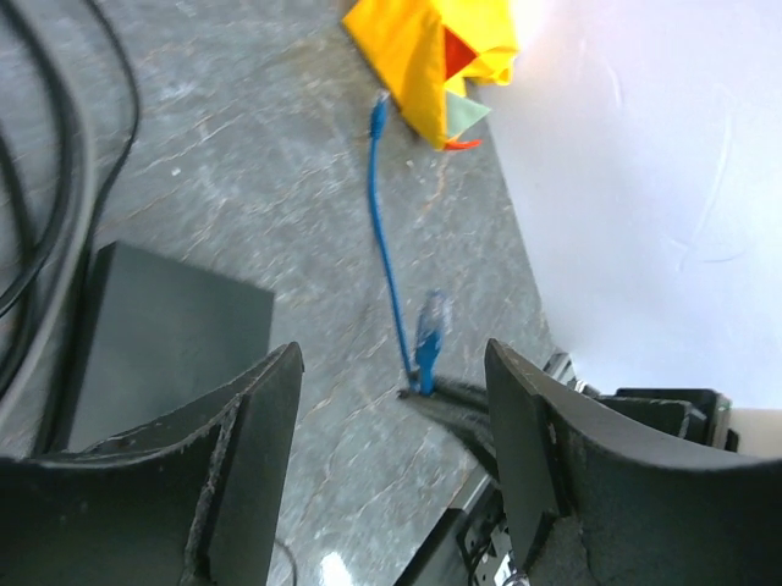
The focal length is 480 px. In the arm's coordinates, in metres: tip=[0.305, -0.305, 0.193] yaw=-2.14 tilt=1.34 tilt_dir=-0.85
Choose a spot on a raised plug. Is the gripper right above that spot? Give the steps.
Raised plug: pixel (428, 333)
Where the gripper would land: (162, 395)
Offset right in the picture ≈ 0.027 m
Offset up in the picture ≈ 0.013 m
Picture right, in the arm's axes = (cos(yaw), sin(yaw)) = (cos(-2.14), sin(-2.14)) = (-0.539, -0.842)
Picture up, in the arm's axes = (-sin(yaw), cos(yaw)) = (0.842, -0.539)
Move = offset right × picture right + offset up × picture up = 0.027 × (-0.539, -0.842) + 0.013 × (0.842, -0.539) = (-0.004, -0.030) m
New position = tip + move = (0.305, -0.305) + (-0.004, -0.030) = (0.301, -0.335) m
Distance to move = √((-0.004)² + (-0.030)²) = 0.030 m
Lined up (within 0.02 m)? 0.030 ≥ 0.02, so no
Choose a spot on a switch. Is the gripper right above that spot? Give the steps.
Switch: pixel (159, 330)
Where the gripper would land: (162, 395)
Offset right in the picture ≈ -0.007 m
Offset up in the picture ≈ 0.033 m
Picture right, in the arm's axes = (cos(yaw), sin(yaw)) = (cos(-2.14), sin(-2.14)) = (-0.539, -0.842)
Picture up, in the arm's axes = (-sin(yaw), cos(yaw)) = (0.842, -0.539)
Move = offset right × picture right + offset up × picture up = -0.007 × (-0.539, -0.842) + 0.033 × (0.842, -0.539) = (0.032, -0.012) m
New position = tip + move = (0.305, -0.305) + (0.032, -0.012) = (0.337, -0.317) m
Distance to move = √(0.032² + (-0.012)²) = 0.034 m
Lined up (within 0.02 m)? 0.034 ≥ 0.02, so no
